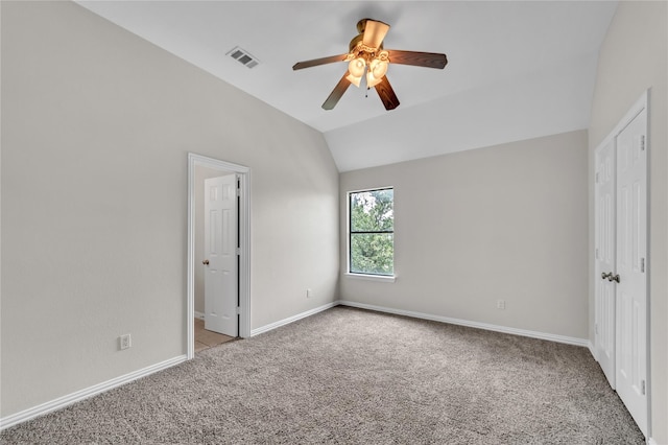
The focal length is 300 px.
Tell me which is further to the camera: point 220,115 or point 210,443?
point 220,115

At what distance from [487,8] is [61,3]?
10.4 feet

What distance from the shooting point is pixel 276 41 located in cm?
266

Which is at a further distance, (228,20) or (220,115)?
(220,115)

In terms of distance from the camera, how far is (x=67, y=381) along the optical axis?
2.25m

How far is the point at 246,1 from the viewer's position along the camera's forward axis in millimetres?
2234

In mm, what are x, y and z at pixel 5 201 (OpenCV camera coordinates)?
(-2165, -141, 1998)

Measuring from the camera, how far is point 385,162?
15.7 feet

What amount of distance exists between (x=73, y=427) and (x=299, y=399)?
148 centimetres

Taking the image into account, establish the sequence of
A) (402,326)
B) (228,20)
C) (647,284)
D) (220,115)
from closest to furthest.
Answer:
(647,284)
(228,20)
(220,115)
(402,326)

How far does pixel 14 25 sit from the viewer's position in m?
2.06

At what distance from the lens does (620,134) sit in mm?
2256

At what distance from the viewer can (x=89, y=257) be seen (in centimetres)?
238

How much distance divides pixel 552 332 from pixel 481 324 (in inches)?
29.8

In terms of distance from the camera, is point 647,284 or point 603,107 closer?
point 647,284

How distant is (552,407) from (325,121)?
400 centimetres

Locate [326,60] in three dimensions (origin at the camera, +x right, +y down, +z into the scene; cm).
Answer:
(-6, -121, 227)

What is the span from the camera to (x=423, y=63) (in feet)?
7.20

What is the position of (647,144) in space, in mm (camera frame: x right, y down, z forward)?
(1831, -454, 1769)

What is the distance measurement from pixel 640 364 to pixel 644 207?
3.22 feet

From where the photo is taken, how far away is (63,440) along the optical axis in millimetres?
1877

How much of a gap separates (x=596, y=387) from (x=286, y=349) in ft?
9.13

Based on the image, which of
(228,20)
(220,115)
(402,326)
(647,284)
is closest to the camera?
(647,284)
